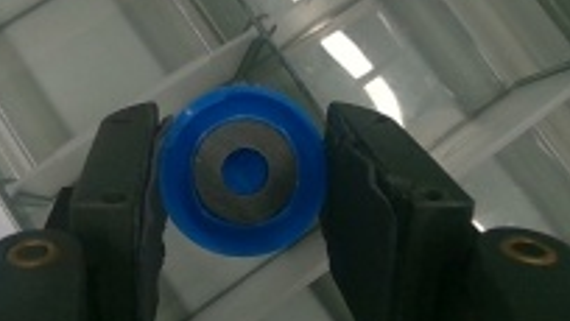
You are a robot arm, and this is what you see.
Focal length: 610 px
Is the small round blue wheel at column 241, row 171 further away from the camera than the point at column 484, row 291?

Yep

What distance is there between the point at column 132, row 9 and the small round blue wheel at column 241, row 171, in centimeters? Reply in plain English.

As the crow flies, the point at column 132, row 9 to the small round blue wheel at column 241, row 171 is 9.2 cm.

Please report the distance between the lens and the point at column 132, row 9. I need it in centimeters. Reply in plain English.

From the viewpoint of this photo, the point at column 132, row 9 is 16.4 cm away.

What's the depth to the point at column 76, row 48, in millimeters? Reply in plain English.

In this image, the depth of the point at column 76, row 48 is roughly 161 mm.

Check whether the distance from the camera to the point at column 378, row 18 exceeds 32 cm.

Nope

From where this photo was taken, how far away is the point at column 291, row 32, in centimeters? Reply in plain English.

The point at column 291, row 32 has a depth from the camera of 15.5 cm.

